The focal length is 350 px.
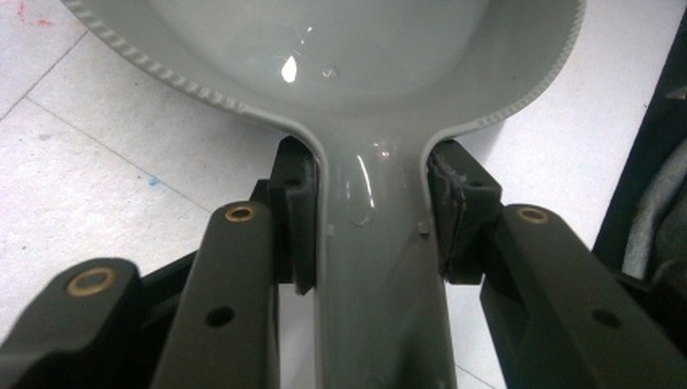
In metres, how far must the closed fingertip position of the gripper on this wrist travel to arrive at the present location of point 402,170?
0.020

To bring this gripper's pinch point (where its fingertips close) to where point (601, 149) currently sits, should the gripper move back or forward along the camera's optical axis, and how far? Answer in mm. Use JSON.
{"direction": "forward", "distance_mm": 48}

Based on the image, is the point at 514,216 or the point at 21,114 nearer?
the point at 514,216

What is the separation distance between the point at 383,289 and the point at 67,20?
0.122 m

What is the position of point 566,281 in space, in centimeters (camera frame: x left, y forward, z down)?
(-3.8, 5.9, 1.5)

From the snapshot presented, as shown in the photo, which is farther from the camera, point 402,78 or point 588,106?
point 588,106

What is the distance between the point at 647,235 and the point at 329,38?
0.251m

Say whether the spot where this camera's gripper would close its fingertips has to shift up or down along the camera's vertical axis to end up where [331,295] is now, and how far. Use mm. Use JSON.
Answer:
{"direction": "down", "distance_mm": 27}

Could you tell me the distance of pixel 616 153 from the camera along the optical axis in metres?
0.157

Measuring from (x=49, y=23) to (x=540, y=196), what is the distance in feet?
0.594

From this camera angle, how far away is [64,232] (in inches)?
3.91

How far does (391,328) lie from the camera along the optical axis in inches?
3.00

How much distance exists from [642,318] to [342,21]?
0.367 ft

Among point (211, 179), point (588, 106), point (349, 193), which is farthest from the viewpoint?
point (588, 106)

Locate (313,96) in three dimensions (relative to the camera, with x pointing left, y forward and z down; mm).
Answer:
(10, 112, -31)

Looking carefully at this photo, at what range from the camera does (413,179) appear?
0.295ft

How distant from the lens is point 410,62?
0.124 metres

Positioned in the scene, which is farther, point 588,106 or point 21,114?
point 588,106

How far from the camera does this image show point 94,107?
106 mm

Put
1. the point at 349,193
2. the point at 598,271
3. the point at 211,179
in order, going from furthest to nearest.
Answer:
the point at 211,179 → the point at 349,193 → the point at 598,271

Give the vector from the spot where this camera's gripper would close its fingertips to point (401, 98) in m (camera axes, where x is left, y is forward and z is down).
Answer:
(-0.015, 0.012, -0.028)

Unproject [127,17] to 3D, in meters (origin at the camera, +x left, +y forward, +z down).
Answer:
(0.053, 0.085, -0.043)

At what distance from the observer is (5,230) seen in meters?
0.096

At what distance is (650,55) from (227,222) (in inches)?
8.41

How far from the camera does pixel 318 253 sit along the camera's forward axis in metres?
0.083

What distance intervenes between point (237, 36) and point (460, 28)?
8.0 cm

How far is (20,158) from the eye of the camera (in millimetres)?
99
